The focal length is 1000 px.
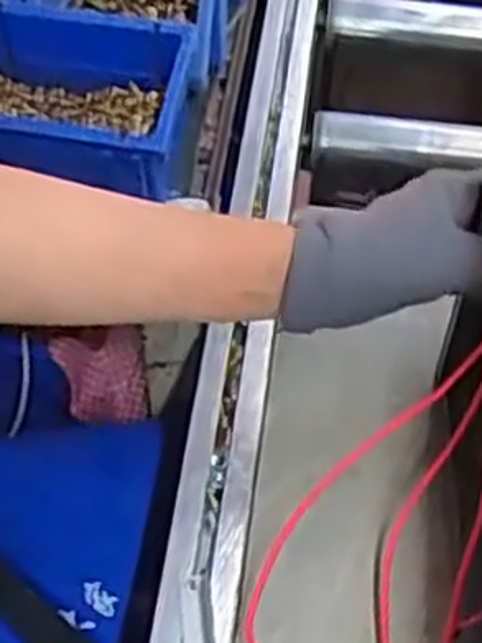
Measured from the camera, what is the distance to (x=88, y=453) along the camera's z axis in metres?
0.681

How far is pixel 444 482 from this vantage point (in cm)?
52.9

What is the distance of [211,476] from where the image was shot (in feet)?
1.831

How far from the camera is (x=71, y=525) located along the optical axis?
625 mm

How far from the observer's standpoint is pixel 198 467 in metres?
0.555

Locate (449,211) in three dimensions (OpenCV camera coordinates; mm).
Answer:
(101, -53, 480)

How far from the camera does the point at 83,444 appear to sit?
2.269 ft

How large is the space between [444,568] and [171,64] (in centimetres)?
33.8

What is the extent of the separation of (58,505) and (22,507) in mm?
22

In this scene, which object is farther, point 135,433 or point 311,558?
point 135,433

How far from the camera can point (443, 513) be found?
0.521 m

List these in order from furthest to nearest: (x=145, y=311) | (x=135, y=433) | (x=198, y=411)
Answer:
(x=135, y=433) → (x=198, y=411) → (x=145, y=311)

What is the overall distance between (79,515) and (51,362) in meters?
0.164

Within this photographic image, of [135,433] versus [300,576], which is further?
[135,433]

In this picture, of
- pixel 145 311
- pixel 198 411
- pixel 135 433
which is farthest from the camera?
pixel 135 433

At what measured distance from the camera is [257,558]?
1.676ft

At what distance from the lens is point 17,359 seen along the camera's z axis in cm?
80.3

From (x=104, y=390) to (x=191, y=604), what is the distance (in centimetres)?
26.1

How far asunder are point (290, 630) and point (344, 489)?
3.21 inches

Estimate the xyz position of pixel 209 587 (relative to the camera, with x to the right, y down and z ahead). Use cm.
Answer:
(-1.6, 13.5, 50.4)

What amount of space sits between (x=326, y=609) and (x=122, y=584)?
16.5cm

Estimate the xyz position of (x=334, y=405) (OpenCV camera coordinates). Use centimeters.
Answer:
(5.5, 5.0, 58.7)
